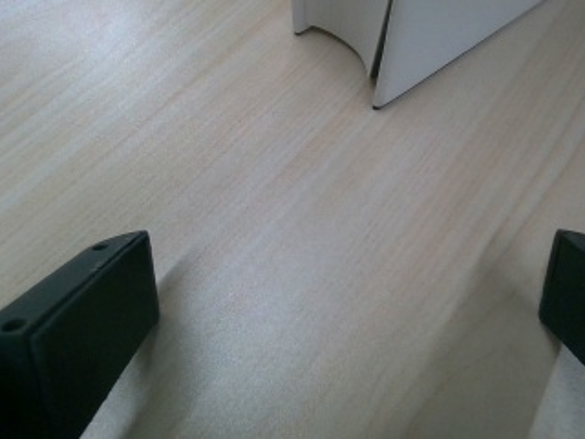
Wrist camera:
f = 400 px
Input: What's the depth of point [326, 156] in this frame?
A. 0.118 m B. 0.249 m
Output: A
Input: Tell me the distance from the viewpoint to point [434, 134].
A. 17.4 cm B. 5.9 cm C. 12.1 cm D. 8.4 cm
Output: C
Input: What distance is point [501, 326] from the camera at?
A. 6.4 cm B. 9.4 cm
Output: B
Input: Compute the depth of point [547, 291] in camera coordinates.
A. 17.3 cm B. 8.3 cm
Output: B
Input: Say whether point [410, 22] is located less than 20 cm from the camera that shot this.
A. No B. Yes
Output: B
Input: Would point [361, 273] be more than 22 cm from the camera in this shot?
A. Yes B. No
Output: B
